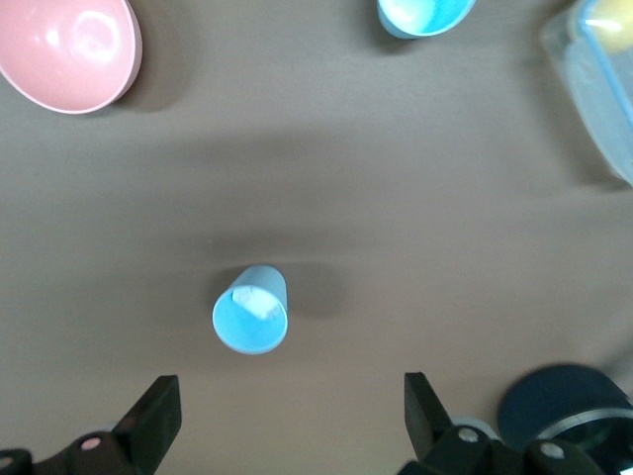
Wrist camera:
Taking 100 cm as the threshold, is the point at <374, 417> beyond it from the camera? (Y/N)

N

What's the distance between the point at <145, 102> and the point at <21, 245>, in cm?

24.3 cm

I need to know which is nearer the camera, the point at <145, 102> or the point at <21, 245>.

The point at <145, 102>

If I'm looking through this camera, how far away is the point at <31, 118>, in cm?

40.8 cm

